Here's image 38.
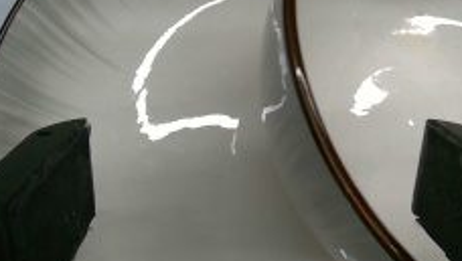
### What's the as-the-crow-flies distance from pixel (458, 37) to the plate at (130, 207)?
5 in

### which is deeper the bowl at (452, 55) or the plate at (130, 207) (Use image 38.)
the bowl

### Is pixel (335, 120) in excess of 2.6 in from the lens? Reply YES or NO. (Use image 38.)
YES

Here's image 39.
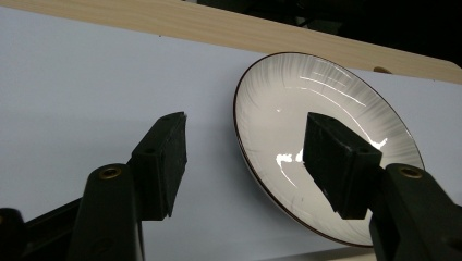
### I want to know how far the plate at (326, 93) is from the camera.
10 in

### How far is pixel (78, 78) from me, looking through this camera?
7 in

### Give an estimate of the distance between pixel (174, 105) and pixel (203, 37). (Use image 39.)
5 in

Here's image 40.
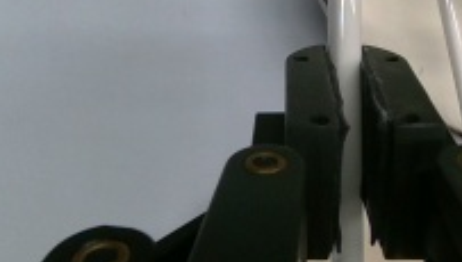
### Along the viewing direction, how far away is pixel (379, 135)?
3 in

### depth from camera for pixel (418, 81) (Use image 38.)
6 in

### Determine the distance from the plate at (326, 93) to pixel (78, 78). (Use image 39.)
9 in

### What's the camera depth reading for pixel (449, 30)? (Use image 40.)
8 in

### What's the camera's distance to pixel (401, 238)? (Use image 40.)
3 in

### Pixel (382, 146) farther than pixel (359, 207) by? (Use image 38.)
3 in

